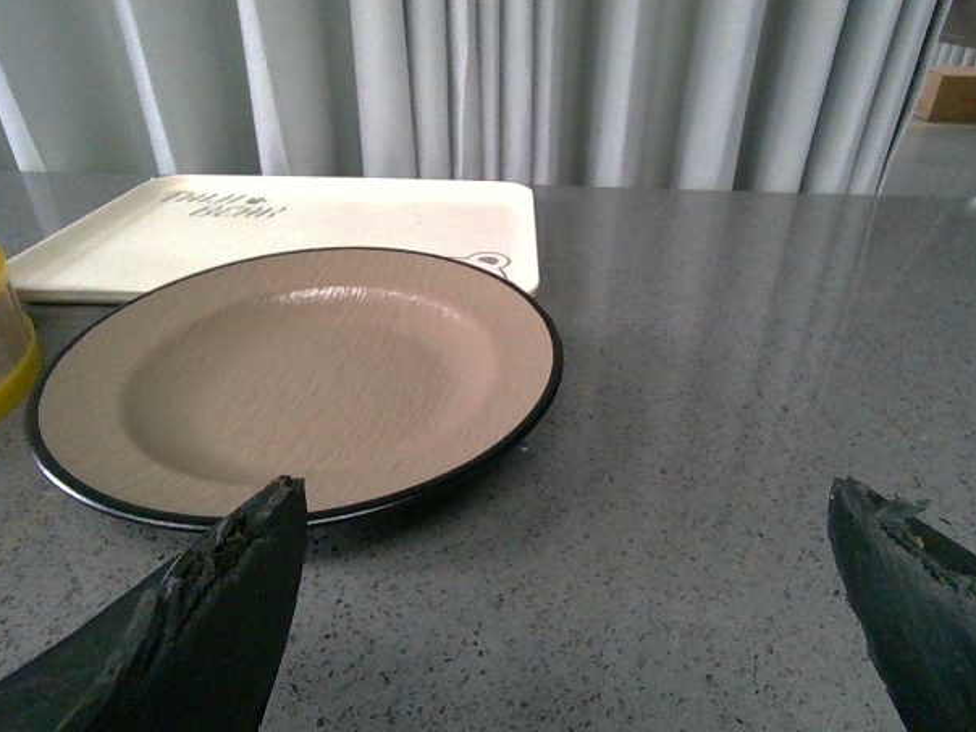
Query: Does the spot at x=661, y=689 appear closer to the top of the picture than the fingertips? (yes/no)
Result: No.
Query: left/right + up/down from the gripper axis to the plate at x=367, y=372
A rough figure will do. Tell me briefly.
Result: You'd move 7 cm left and 10 cm down.
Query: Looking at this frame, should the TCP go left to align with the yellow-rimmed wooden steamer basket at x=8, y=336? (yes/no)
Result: yes
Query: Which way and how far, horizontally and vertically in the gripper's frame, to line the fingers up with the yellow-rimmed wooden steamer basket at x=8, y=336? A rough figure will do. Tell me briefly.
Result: Go 26 cm left and 9 cm down.
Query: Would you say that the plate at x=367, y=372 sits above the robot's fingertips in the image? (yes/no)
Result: Yes.
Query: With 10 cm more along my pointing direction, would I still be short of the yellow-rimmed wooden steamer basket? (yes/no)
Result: yes
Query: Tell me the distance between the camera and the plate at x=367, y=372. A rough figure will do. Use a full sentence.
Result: The distance from the camera to the plate at x=367, y=372 is 32 cm.
